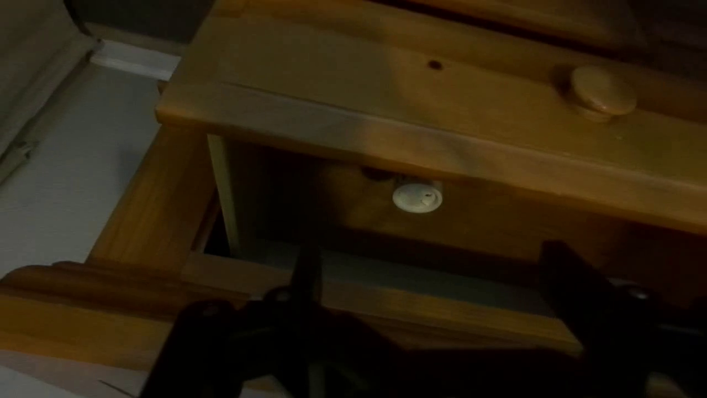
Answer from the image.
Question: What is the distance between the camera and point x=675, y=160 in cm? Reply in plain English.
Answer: Roughly 26.5 cm.

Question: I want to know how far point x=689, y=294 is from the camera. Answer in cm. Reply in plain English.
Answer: Maybe 41.4 cm.

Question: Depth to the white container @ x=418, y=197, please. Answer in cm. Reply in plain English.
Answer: Maybe 32.6 cm.

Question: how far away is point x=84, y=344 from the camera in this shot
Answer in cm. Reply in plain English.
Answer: The depth is 26.3 cm.

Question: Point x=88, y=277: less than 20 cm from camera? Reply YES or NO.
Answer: NO.

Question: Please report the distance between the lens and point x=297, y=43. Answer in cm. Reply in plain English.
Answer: 26.3 cm, roughly.

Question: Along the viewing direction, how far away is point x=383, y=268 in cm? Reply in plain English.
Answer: 59.6 cm, roughly.

